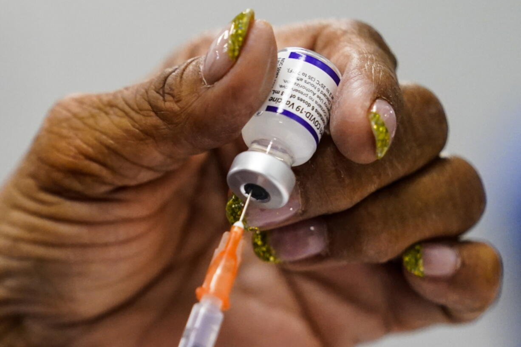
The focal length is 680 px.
1. Before I do anything, I need to know how wide the white vial cap at (261, 179) is.
0.013 metres
2. I want to know how far the white vial cap at (261, 179) is from the camera.
[A] 0.266 metres
[B] 0.065 metres
[C] 0.132 metres
C
3. How far is the vaccine vial at (285, 128) from where the picture was taken?
[A] 0.134 metres
[B] 0.266 metres
A
